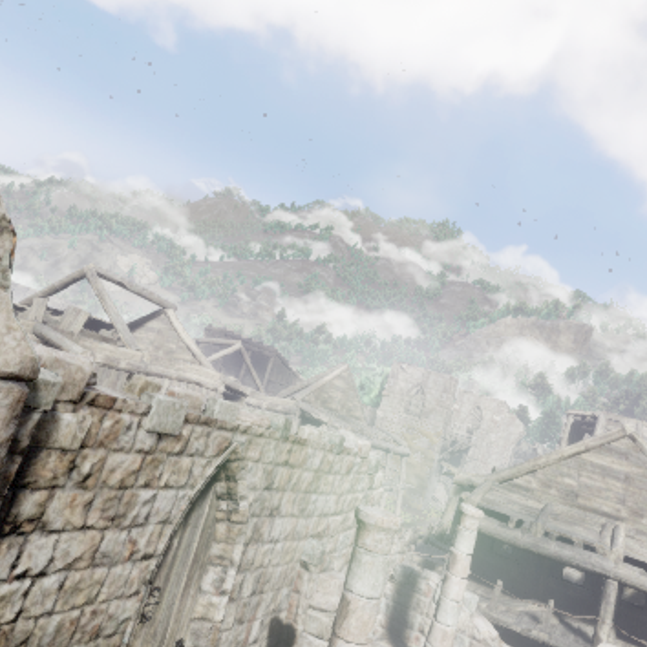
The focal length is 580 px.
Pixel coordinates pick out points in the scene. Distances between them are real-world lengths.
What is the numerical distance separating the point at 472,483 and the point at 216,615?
1776 centimetres

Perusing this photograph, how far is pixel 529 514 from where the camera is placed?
1868 cm

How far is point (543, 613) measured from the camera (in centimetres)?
1833

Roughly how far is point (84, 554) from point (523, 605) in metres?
15.4

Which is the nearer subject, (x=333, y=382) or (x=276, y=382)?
(x=333, y=382)

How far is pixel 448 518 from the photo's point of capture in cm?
2562

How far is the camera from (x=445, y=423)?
2024 inches

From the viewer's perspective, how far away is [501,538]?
59.4ft

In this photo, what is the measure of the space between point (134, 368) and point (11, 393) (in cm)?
1947

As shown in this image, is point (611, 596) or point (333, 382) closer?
point (611, 596)

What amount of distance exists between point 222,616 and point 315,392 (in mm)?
26291

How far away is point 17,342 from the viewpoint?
16.0 feet

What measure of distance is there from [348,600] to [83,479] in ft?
11.5

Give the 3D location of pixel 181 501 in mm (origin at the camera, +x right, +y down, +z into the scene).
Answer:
(-1743, 2274, 8239)

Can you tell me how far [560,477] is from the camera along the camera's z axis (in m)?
20.0

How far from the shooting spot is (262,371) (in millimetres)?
60650

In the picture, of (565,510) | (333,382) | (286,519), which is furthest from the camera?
(333,382)

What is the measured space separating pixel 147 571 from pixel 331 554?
619 centimetres

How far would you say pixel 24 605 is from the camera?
21.2 ft

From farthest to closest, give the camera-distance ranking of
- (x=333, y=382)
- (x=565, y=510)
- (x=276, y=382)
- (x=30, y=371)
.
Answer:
1. (x=276, y=382)
2. (x=333, y=382)
3. (x=565, y=510)
4. (x=30, y=371)

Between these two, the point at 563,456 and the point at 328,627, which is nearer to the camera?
the point at 328,627

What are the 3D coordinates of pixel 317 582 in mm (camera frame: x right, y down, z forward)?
(7, 4956, 12055)

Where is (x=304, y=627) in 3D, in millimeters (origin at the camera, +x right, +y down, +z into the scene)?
(-225, 5681, 11866)
